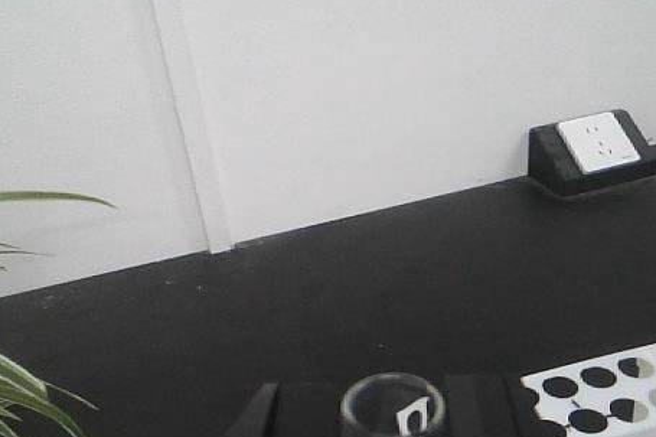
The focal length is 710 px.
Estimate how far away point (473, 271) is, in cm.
77.5
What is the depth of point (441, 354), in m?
0.653
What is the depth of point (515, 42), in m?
0.892
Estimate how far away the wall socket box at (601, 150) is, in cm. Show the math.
Real span ≈ 15.6 cm
Edges: (528, 167), (645, 140)
Span in the image = √((645 - 528)² + (167 - 140)²) = 120 px
Distance = focal length × real span / span in the image = 710 × 15.6 / 120 = 92.3 cm
